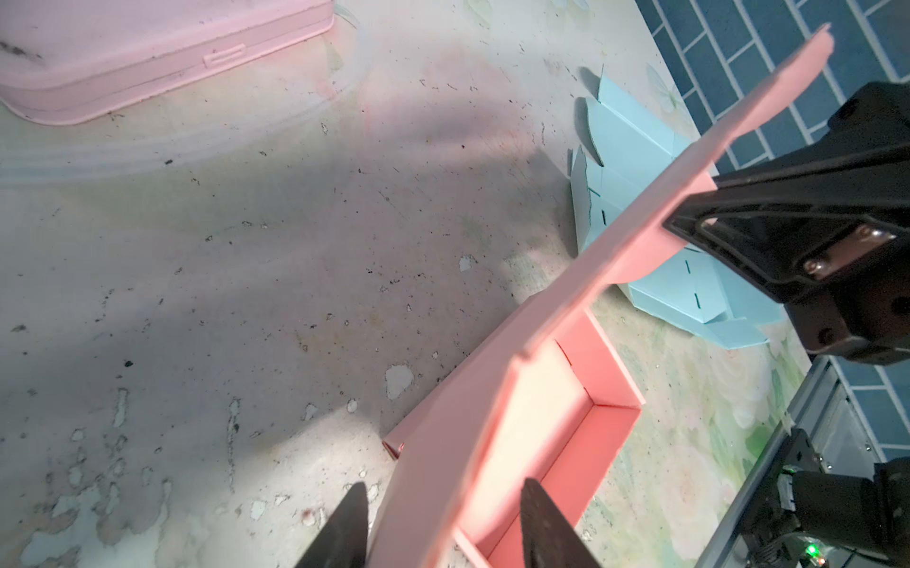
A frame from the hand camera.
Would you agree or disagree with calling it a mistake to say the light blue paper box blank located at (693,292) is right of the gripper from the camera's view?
disagree
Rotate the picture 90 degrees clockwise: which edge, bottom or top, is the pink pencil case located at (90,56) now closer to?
top
